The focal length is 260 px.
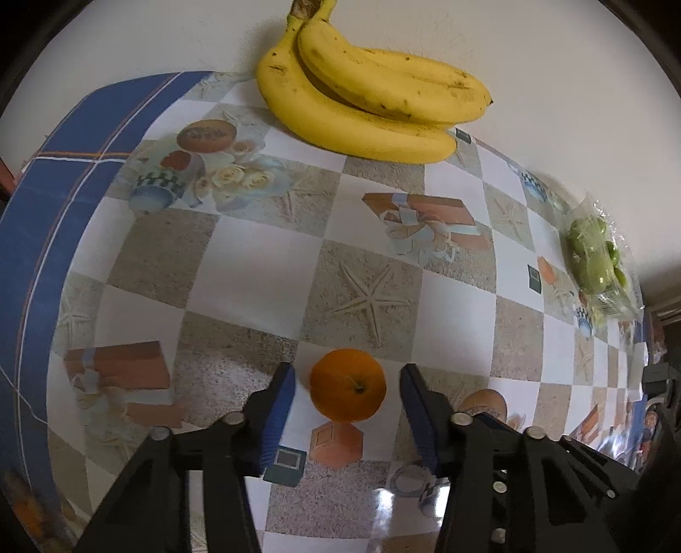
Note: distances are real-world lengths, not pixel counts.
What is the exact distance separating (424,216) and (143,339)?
20.4 cm

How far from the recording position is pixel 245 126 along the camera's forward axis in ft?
0.55

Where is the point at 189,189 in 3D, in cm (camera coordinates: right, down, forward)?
(-10.6, -7.5, 14.4)

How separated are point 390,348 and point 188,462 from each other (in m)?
0.12

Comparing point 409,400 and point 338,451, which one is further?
point 338,451

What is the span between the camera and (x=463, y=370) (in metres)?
0.16

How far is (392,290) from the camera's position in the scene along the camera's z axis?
15.9 cm

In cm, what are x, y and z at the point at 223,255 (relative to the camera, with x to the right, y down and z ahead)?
(-7.1, -2.6, 14.0)

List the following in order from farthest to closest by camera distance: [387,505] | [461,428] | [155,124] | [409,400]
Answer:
[155,124], [387,505], [409,400], [461,428]

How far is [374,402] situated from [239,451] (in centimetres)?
6.7

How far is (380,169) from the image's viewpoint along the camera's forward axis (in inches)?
7.27

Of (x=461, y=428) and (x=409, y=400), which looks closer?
(x=461, y=428)

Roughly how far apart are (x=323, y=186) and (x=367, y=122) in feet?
0.19

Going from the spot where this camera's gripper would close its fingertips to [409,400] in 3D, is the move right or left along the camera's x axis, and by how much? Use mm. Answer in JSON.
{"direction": "right", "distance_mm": 28}

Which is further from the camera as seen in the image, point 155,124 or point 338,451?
point 155,124

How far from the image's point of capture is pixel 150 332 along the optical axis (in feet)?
0.39

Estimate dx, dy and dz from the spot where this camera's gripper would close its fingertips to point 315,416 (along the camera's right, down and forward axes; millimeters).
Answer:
(-16, 29, 1)

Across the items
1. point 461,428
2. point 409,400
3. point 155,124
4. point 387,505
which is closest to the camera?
point 461,428

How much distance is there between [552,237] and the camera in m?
0.23

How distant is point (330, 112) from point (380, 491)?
0.823ft

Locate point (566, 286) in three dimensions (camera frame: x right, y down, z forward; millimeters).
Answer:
(244, -15, 212)

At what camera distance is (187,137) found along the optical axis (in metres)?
0.15

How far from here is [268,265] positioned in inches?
5.68

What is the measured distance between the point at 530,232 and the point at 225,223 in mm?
275

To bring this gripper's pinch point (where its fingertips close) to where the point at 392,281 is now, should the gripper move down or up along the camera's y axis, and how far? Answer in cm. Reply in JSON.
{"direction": "up", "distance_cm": 4.6}

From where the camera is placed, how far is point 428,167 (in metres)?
0.20

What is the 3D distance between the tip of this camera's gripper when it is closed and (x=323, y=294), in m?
0.04
